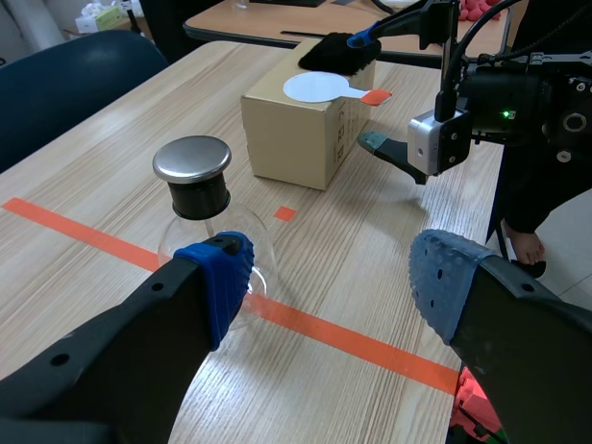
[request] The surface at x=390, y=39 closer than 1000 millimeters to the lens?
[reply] yep
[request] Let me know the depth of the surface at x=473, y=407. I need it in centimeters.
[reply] 25.7
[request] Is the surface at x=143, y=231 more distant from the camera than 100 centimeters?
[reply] nope
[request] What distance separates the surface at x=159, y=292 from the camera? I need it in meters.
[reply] 0.093
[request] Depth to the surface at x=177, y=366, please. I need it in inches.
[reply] 3.8
